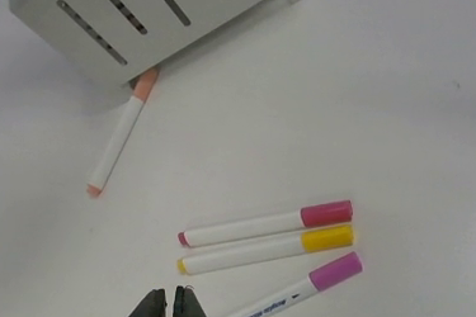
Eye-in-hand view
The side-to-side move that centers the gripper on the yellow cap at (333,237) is 93 mm right.
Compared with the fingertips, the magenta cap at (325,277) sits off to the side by 87 mm right.
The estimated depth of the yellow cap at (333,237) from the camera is 302 mm.
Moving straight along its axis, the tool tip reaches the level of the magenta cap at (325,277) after 91 mm.
